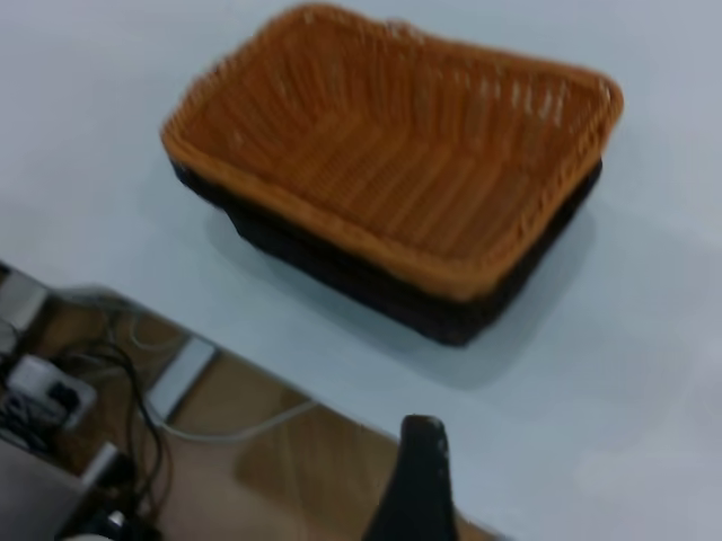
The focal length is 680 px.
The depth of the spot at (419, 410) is 509 mm.
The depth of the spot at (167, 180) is 655 mm.
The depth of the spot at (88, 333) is 1530 mm.
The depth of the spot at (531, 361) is 516 mm.
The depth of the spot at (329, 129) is 610 mm.
